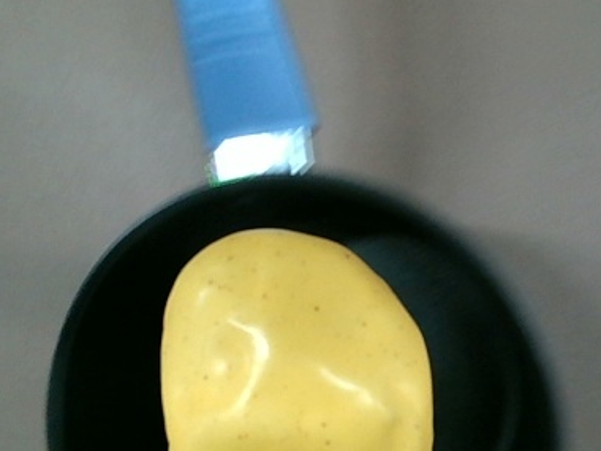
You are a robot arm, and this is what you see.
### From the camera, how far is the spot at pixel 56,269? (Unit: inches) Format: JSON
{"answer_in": 12.3}

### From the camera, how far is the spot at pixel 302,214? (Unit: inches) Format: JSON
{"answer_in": 8.5}

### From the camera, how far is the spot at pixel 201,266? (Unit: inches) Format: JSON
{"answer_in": 5.3}

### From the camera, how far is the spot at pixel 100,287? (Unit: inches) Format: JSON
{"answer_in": 8.1}

